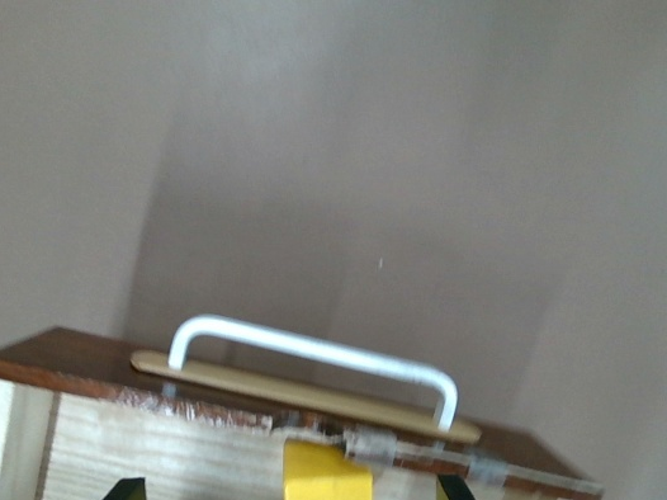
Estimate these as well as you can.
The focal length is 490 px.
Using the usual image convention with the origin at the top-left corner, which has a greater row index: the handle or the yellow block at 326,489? the yellow block
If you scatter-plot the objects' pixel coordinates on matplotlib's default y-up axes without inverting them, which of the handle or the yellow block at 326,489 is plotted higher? the yellow block
